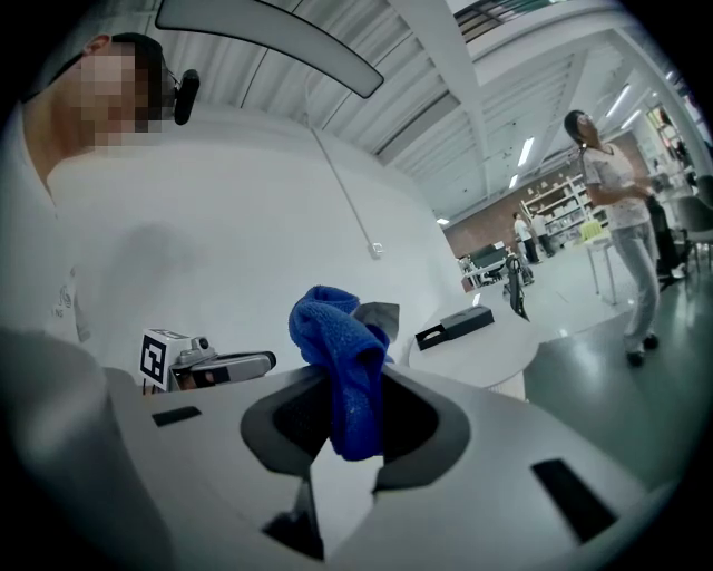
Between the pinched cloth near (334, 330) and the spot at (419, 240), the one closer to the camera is the pinched cloth near (334, 330).
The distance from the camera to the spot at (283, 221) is 25.6 in.
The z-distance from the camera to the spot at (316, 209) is 31.6 in.
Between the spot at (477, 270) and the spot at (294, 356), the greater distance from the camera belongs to the spot at (477, 270).
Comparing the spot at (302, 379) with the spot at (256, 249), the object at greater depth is the spot at (256, 249).
